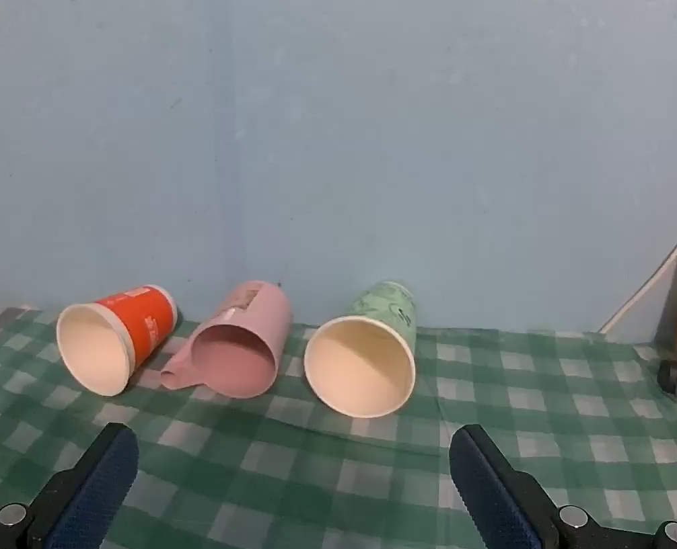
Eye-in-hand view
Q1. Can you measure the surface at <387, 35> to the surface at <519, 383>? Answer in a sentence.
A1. It comes to 0.339 m.

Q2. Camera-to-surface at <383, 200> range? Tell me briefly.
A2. Estimated at 0.389 m.

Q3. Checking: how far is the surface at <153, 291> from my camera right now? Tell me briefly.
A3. Estimated at 0.384 m.

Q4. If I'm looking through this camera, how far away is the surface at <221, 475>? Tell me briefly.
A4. 0.252 m, roughly.

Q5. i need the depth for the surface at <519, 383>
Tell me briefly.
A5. Roughly 0.358 m.

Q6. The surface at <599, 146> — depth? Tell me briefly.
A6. 0.345 m, roughly.

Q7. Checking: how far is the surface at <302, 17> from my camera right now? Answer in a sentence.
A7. The camera is 0.325 m from the surface at <302, 17>.

